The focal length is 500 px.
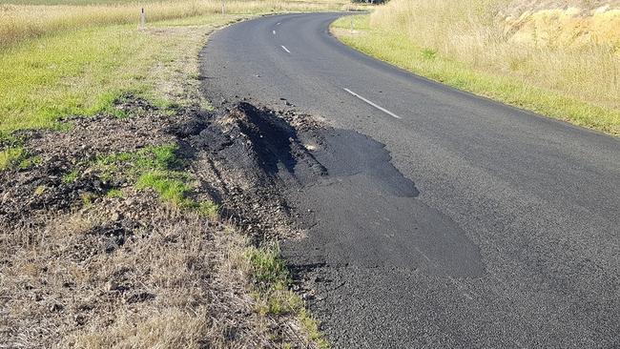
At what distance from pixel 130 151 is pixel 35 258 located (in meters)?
2.70

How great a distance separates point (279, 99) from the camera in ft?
33.5

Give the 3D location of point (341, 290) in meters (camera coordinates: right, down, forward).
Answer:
(0.24, 0.91, 3.90)

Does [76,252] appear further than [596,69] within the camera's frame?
No

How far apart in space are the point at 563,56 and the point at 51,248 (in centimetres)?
1387

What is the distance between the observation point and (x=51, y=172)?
5.47 meters

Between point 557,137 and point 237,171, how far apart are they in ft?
18.8

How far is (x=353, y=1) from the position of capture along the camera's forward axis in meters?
67.5

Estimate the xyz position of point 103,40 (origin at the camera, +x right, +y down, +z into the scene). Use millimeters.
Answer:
(-7314, -4746, 17625)

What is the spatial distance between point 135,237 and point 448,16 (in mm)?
20819

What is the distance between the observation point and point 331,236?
15.6ft

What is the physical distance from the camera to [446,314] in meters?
3.65

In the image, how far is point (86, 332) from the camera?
9.83 ft

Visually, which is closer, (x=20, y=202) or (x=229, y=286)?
(x=229, y=286)

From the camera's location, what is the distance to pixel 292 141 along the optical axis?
7.46m

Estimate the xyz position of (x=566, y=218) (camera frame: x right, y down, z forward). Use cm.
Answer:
(276, 48, 536)

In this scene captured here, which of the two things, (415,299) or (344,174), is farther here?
(344,174)

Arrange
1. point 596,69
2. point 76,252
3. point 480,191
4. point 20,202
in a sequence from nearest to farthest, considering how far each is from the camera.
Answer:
point 76,252, point 20,202, point 480,191, point 596,69

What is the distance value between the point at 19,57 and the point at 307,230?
1180 cm

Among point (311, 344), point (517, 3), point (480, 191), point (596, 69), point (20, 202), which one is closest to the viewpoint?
point (311, 344)

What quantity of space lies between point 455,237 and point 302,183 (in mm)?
1977

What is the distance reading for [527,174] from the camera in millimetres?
6656

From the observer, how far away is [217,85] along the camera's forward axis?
11312 millimetres
